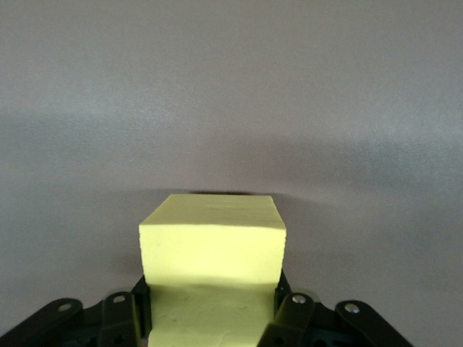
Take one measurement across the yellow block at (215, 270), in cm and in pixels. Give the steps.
Physical size ~ 6.0 cm
Opposite edges: (144, 270), (280, 270)
Apparent size = 280 - 144 = 136 px
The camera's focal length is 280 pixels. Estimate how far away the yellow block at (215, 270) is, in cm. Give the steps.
Depth = focal length * physical size / apparent size = 280 * 6.0 / 136 = 12.4 cm
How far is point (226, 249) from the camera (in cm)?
11.9
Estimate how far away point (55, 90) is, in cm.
19.1
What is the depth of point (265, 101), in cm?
18.7
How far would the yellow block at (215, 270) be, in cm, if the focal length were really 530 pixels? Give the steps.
Depth = focal length * physical size / apparent size = 530 * 6.0 / 136 = 23.4 cm
